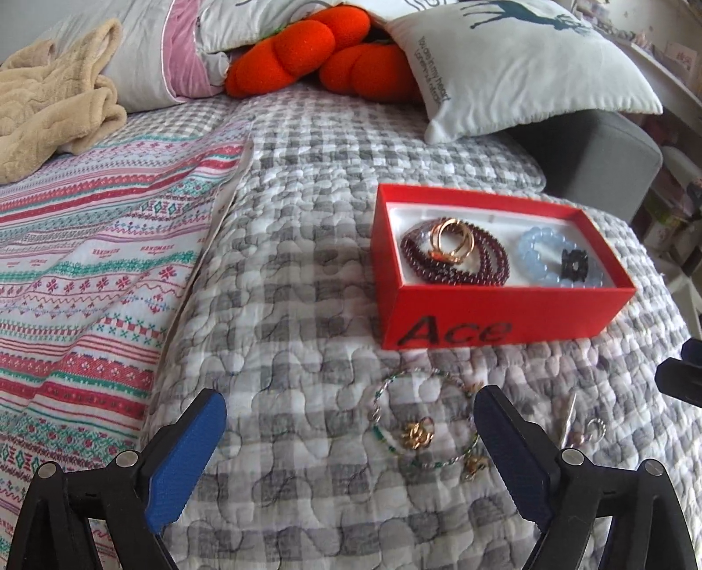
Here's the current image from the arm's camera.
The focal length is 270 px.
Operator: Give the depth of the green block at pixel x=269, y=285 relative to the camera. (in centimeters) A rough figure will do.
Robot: Green block not visible
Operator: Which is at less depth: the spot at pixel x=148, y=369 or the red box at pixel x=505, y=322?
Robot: The red box at pixel x=505, y=322
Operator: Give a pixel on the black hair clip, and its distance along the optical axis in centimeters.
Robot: x=575, y=263, 18 centimeters
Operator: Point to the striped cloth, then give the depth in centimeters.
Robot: x=88, y=263, 28 centimeters
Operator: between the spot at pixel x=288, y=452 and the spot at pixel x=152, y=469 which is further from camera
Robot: The spot at pixel x=288, y=452
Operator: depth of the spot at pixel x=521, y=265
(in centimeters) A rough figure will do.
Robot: Roughly 20 centimeters
